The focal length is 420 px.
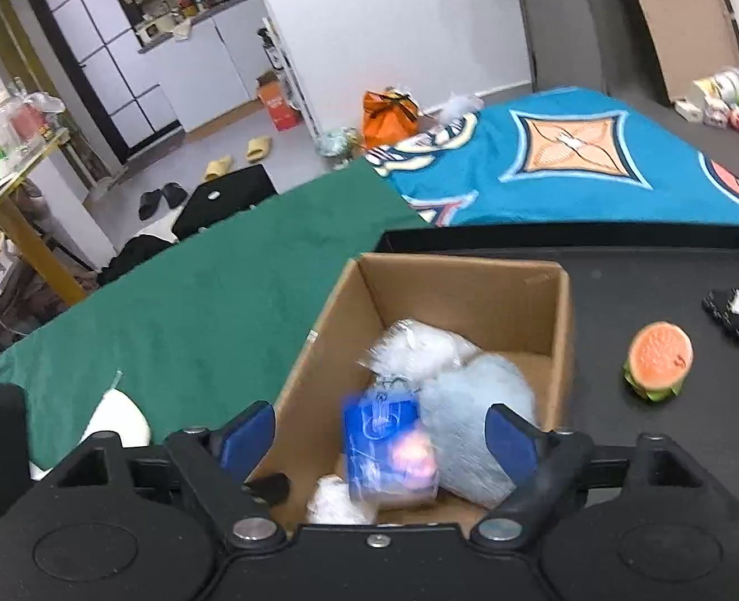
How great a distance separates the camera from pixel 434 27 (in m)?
1.238

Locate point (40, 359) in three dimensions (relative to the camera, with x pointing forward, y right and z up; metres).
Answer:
(0.561, -0.581, -0.099)

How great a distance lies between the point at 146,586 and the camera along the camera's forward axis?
0.128 ft

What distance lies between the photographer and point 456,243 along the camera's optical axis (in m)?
0.402

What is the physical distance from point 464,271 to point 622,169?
0.311 metres

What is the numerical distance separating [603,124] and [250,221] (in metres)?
0.520

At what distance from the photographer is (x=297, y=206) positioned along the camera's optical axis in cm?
56.6

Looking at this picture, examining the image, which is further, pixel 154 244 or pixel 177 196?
pixel 177 196

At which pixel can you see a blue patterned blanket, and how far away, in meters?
(574, 151), 0.460 meters

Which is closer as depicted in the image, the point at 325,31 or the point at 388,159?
the point at 388,159

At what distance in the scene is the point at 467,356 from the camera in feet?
0.969

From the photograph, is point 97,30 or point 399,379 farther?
point 97,30

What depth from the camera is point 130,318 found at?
1.746ft

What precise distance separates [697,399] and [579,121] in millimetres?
423

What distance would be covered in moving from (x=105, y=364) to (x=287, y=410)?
408 mm

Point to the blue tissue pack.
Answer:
(386,453)

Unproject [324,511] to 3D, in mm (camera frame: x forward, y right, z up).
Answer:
(236, -29, -130)

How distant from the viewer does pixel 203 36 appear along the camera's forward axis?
6.352 feet

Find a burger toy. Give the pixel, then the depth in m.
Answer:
[658, 359], 0.236 m

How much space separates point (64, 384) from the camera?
0.494m
